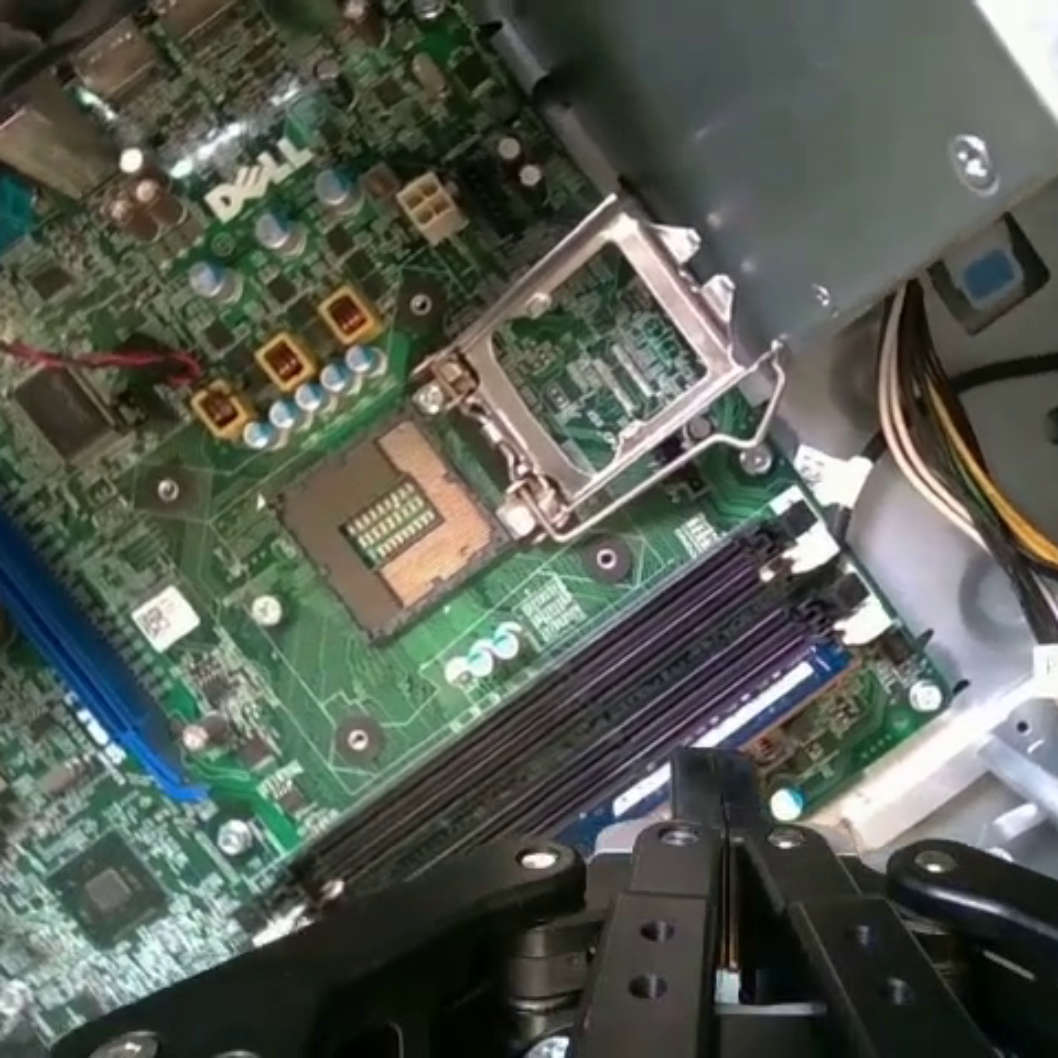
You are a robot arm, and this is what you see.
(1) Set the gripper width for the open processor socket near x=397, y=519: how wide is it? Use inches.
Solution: About 1.6 inches.
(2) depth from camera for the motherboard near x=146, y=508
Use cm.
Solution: About 20.7 centimetres.
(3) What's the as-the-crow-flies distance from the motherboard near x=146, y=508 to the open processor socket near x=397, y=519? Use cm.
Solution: About 6.0 centimetres.
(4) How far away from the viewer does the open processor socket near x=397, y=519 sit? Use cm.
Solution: About 20.9 centimetres.
